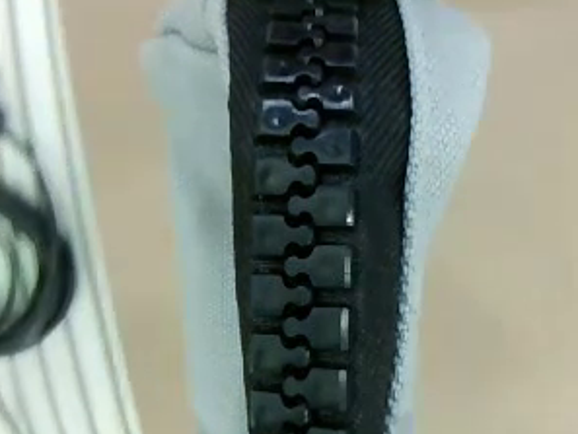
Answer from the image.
- Judging from the image, how far is pixel (34,71) from pixel (18,343)?
A) 8.3 in
B) 5.1 in
C) 3.1 in
D) 13.4 in
- A) 8.3 in
- Find the real distance, not the image one, between pixel (119,380) and pixel (152,415).
A) 21.7 in
B) 11.2 in
C) 5.8 in
D) 42.1 in
- C) 5.8 in
- Pixel (152,415) and pixel (423,16): which is further from the camera?
A) pixel (423,16)
B) pixel (152,415)
- B) pixel (152,415)
